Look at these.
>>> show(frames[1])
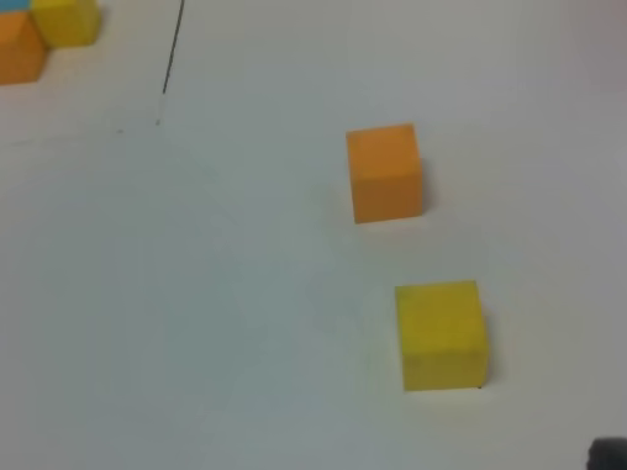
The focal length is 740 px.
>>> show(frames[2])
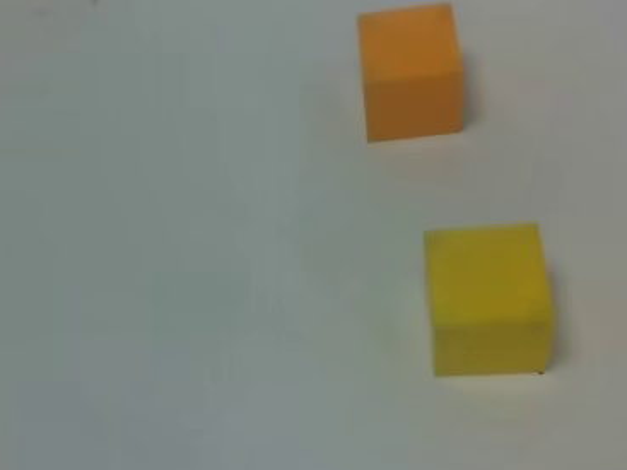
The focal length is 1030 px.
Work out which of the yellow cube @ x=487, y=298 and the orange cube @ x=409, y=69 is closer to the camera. the yellow cube
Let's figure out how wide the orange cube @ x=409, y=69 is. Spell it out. four centimetres
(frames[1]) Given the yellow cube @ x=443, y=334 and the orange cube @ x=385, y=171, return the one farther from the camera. the orange cube
